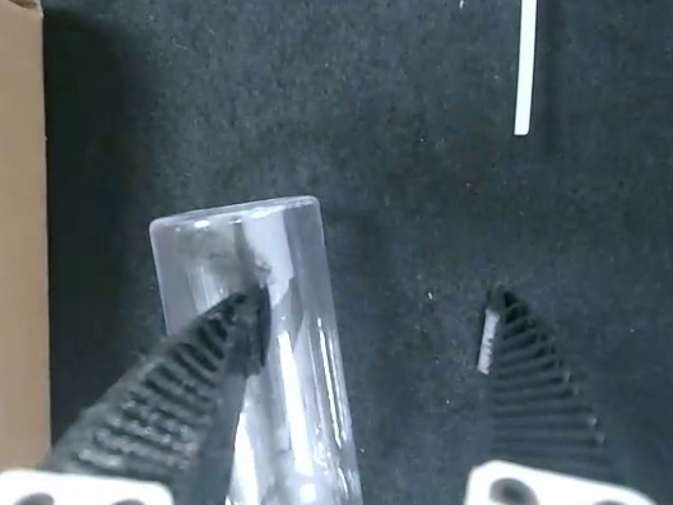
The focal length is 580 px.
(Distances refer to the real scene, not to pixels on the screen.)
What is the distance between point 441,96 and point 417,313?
0.060 m

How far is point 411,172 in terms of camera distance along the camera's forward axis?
0.517 ft

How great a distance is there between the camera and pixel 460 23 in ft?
0.495

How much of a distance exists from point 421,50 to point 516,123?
3.2 cm

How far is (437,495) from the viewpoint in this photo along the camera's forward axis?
0.173 meters

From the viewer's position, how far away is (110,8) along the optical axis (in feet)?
0.510

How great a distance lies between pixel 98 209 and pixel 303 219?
61 mm

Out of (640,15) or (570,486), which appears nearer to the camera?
(570,486)

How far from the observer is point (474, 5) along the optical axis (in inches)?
5.91

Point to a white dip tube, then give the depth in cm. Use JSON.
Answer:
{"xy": [527, 33], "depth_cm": 15.0}

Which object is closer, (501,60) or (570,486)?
(570,486)

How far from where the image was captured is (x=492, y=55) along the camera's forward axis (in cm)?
15.2

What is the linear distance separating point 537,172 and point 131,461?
0.121 m

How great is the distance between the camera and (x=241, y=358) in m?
0.117

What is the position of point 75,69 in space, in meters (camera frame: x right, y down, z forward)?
(-0.073, -0.051, 0.158)

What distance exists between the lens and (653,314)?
16.1cm

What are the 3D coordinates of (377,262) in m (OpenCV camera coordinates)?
(0.012, 0.003, 0.162)
